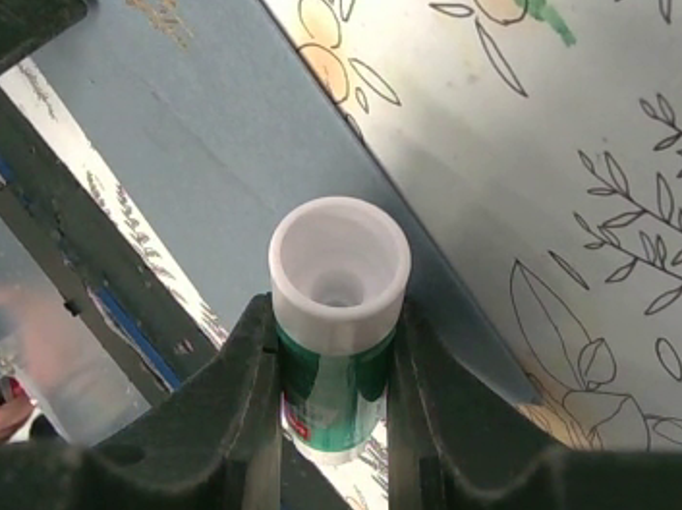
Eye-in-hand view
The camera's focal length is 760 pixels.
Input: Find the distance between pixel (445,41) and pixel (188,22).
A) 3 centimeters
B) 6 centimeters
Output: B) 6 centimeters
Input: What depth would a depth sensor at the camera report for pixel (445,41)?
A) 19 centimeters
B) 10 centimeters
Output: B) 10 centimeters
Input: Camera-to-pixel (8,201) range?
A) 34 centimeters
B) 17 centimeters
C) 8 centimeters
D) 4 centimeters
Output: A) 34 centimeters
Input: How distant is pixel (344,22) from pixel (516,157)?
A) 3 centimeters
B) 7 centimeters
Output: A) 3 centimeters
